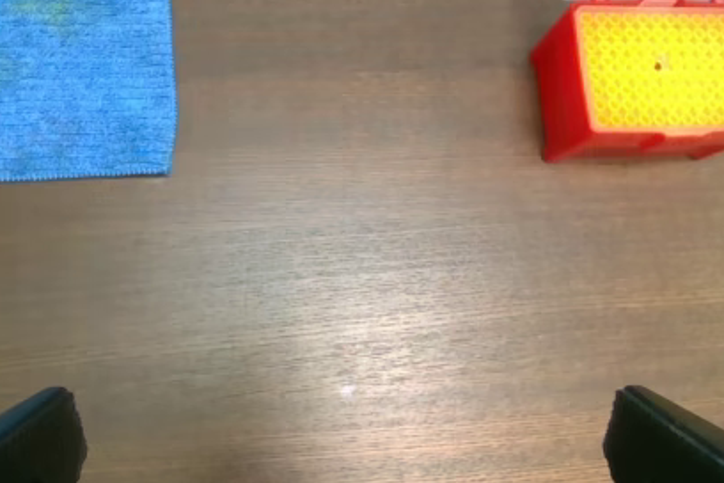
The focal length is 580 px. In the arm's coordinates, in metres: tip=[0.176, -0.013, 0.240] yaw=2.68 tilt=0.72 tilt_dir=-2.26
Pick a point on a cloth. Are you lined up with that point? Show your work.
Cloth: pixel (43, 52)
Going straight down, the gripper lands at: (277, 366)
Gap right in the image: about -0.153 m
Gap up in the image: about 0.183 m
Image right, in the arm's axes = (cos(yaw), sin(yaw)) = (cos(2.68), sin(2.68)) = (-0.895, 0.445)
Image up, in the arm's axes = (-sin(yaw), cos(yaw)) = (-0.445, -0.895)
Move = gap right * image right + gap up * image up = -0.153 * (-0.895, 0.445) + 0.183 * (-0.445, -0.895) = (0.056, -0.232) m
Goal = tip + move = (0.176, -0.013) + (0.056, -0.232) = (0.232, -0.245) m
Distance to move = sqrt(0.056^2 + (-0.232)^2) = 0.239 m
Lined up (within 0.02 m)? 0.239 >= 0.02, so no
